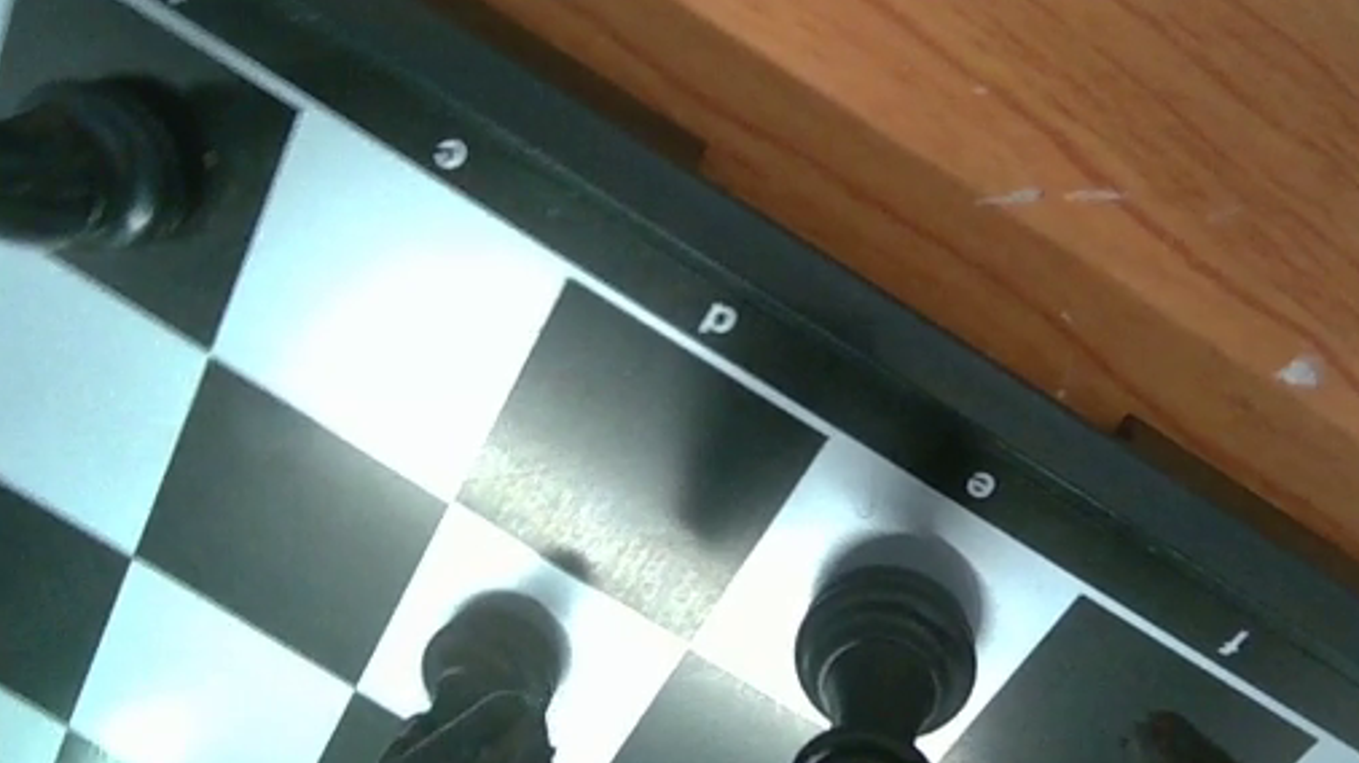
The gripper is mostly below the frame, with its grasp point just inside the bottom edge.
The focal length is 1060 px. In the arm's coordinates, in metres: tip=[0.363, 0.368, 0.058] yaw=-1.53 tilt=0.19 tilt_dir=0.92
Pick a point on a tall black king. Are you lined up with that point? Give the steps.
Tall black king: at (884, 753)
Where the gripper would land: (842, 760)
Gap right in the picture: about 0.004 m
Gap up in the picture: about 0.002 m
Picture right, in the arm's axes = (cos(yaw), sin(yaw)) = (cos(-1.53), sin(-1.53)) = (0.041, -0.999)
Picture up, in the arm's axes = (-sin(yaw), cos(yaw)) = (0.999, 0.041)
Move = gap right * picture right + gap up * picture up = 0.004 * (0.041, -0.999) + 0.002 * (0.999, 0.041) = (0.002, -0.004) m
New position = tip + move = (0.363, 0.368) + (0.002, -0.004) = (0.365, 0.364) m
Distance to move = sqrt(0.002^2 + (-0.004)^2) = 0.004 m
Lined up (within 0.02 m)? 0.004 < 0.02, so yes
